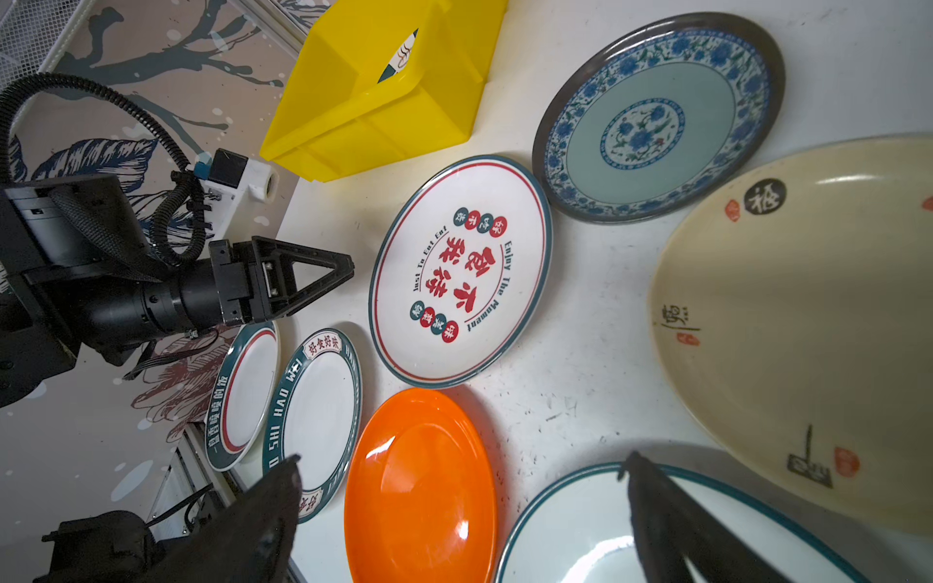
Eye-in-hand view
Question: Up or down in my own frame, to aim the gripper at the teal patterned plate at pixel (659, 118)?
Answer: up

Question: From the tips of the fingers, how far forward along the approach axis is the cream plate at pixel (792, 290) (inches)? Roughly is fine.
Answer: around 3 in

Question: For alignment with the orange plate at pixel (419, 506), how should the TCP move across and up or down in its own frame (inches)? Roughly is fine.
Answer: left 1 in, down 7 in

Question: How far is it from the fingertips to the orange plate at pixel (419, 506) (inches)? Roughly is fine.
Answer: around 8 in

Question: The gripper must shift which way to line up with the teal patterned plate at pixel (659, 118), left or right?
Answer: right

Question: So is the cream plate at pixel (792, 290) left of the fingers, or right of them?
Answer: right

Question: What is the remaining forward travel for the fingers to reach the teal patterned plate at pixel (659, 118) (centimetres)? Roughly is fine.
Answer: around 19 cm

